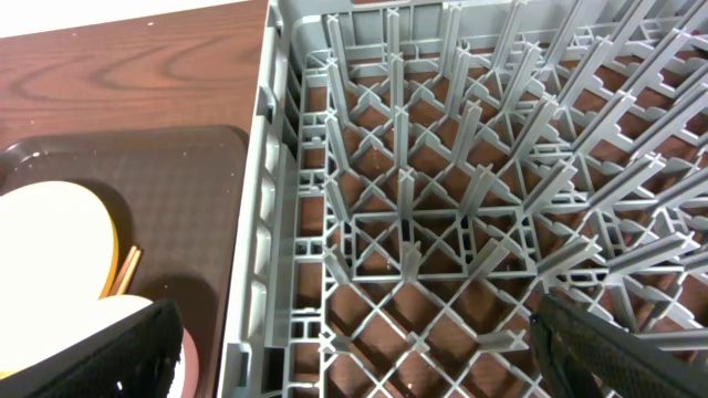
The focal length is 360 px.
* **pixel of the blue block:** Can't see any blue block
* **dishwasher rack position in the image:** (443,166)
